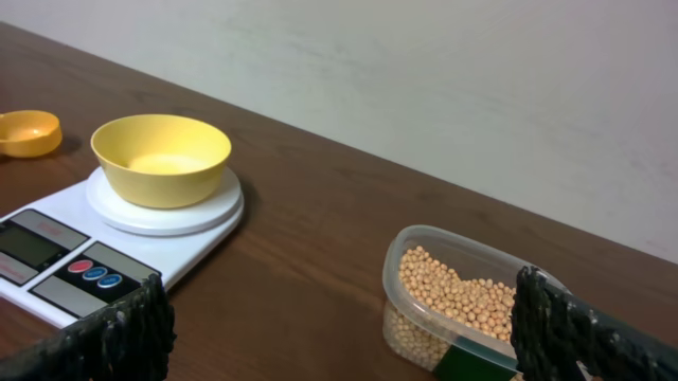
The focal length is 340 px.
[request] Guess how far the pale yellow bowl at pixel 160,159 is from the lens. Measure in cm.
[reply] about 35.3 centimeters
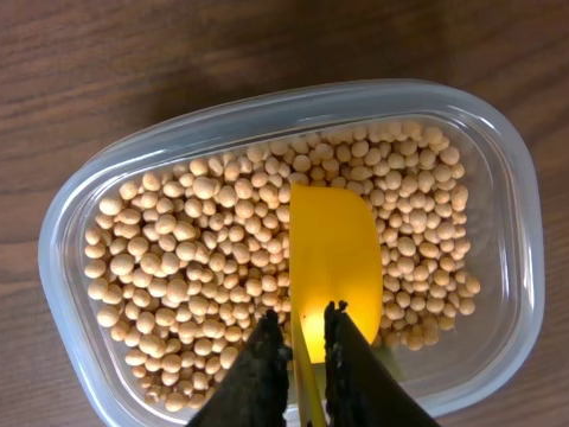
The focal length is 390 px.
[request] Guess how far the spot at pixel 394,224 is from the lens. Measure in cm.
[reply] about 15.2 centimeters
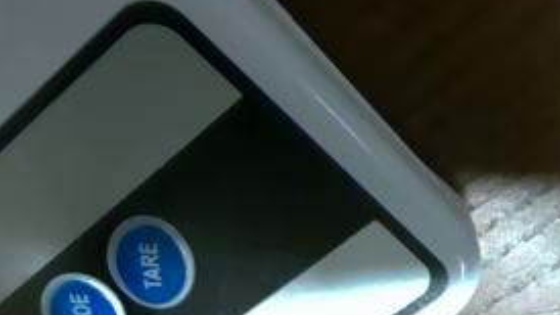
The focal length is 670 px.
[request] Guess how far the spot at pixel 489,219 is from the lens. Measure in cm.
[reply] about 10.4 centimeters
